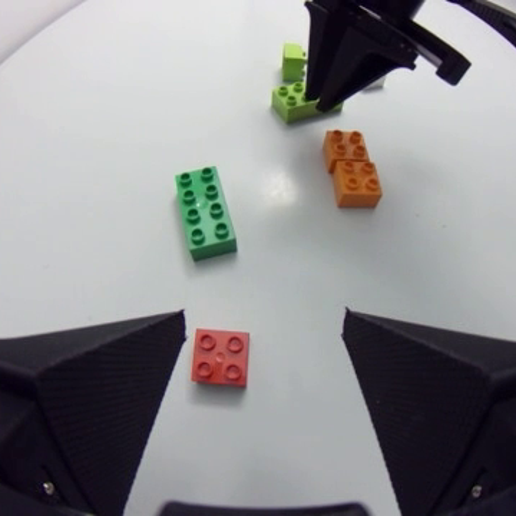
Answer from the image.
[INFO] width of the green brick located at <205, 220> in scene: 3.1 cm
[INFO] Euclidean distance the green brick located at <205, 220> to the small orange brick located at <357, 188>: 11.1 cm
